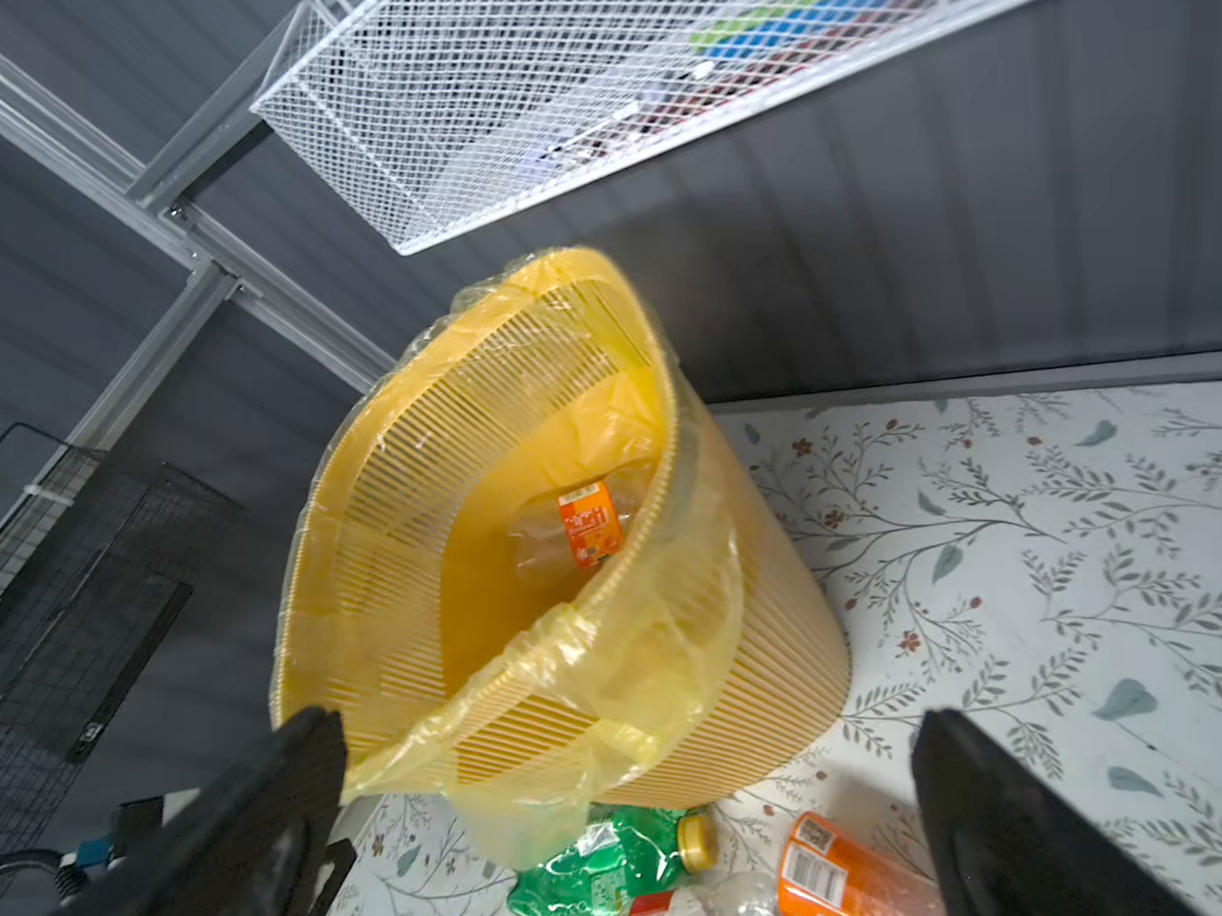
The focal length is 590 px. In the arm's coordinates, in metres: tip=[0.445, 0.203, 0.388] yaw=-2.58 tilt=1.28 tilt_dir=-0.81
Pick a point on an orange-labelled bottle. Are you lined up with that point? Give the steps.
Orange-labelled bottle: at (588, 528)
Spot straight below the gripper: (987, 913)
Offset right in the image ~ -0.174 m
Offset up in the image ~ 0.211 m
Image right, in the arm's axes = (cos(yaw), sin(yaw)) = (cos(-2.58), sin(-2.58)) = (-0.846, -0.533)
Image up, in the arm's axes = (-sin(yaw), cos(yaw)) = (0.533, -0.846)
Move = offset right * image right + offset up * image up = -0.174 * (-0.846, -0.533) + 0.211 * (0.533, -0.846) = (0.260, -0.086) m
New position = tip + move = (0.445, 0.203) + (0.260, -0.086) = (0.705, 0.117) m
Distance to move = sqrt(0.260**2 + (-0.086)**2) = 0.274 m
Lined up (within 0.02 m)? 0.274 >= 0.02, so no
